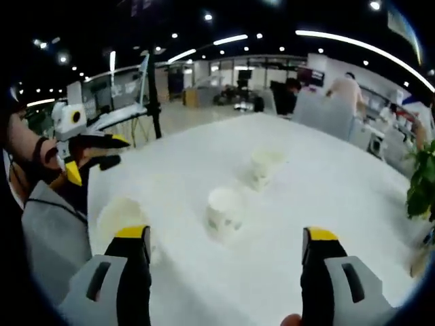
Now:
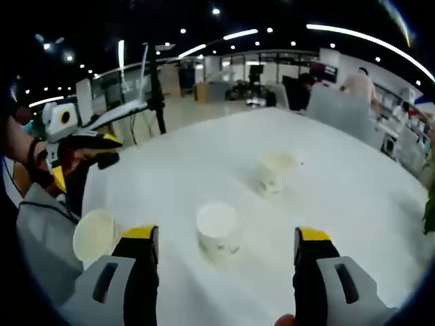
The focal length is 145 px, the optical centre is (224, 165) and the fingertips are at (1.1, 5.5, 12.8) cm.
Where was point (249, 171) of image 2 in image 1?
[243, 168]
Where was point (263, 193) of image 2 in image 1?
[255, 185]
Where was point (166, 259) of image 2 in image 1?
[172, 244]
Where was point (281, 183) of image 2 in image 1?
[271, 177]
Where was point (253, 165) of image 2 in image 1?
[245, 162]
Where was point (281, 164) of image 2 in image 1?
[272, 159]
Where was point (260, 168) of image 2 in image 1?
[252, 164]
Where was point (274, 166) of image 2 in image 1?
[266, 160]
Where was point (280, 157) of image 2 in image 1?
[270, 153]
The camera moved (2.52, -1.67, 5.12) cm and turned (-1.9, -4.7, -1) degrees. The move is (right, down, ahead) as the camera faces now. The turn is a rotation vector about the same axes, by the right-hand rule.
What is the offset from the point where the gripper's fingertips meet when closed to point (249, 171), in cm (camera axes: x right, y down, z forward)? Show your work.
In image 1: (243, 168)
Lens distortion: small
Without the rotation = (243, 168) rotated by (1.9, 4.7, 1) degrees = (255, 164)
Disparity in y = 164 - 171 = -7 px, too small to triangulate
Estimated depth: about 35.9 cm
Right of the camera = (x - centre x) * depth / focal length = (249 - 224) * 35.9 / 145 = 6.2 cm
Down from the camera = (y - centre y) * depth / focal length = (171 - 165) * 35.9 / 145 = 1.5 cm
From the fingertips = (right, down, depth) - fingertips = (6.2, 1.5, 35.9) - (1.1, 5.5, 12.8) = (5.1, -4.0, 23.1) cm
Between the fingers? no
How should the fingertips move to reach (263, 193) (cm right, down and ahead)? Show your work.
In image 1: (255, 185)
Lens distortion: small
Without the rotation = (255, 185) rotated by (1.9, 4.7, 1) degrees = (267, 181)
Disparity in y = 181 - 193 = -12 px
Pixels from centre = 181 - 165 = 16 px
Depth = (focal length * move down - pixels from centre * move ahead) / disparity = (145 * (-1.67) - 16 * 5.12) / (-12) = (-242.15 - 81.92) / (-12) = -324.07 / (-12) = 27.0 cm
Right of the camera: about 7.5 cm
Down from the camera: about 5.4 cm
From the fingertips = (right, down, depth) - fingertips = (7.5, 5.4, 27.0) - (1.1, 5.5, 12.8) = (6.4, -0.1, 14.2) cm
Between the fingers? no
